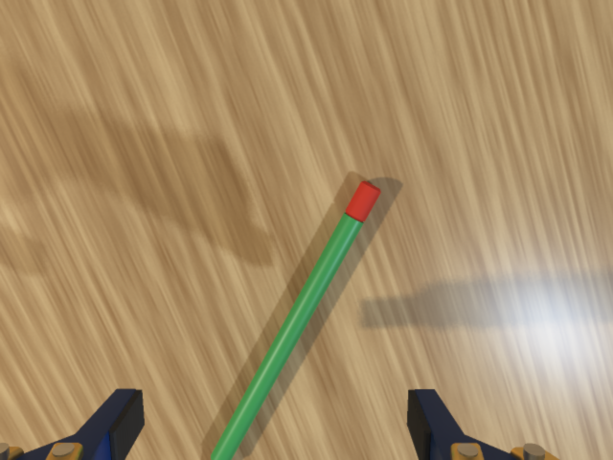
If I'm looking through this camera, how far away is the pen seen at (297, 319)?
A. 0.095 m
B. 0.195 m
B. 0.195 m
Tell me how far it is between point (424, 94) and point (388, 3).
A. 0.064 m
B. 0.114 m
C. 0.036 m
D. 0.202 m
C. 0.036 m
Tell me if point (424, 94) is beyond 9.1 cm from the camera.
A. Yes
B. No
A. Yes
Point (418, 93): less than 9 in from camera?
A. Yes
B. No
A. Yes
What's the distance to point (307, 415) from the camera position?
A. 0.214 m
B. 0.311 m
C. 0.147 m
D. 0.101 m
A. 0.214 m
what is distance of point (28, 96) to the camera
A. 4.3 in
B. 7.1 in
B. 7.1 in
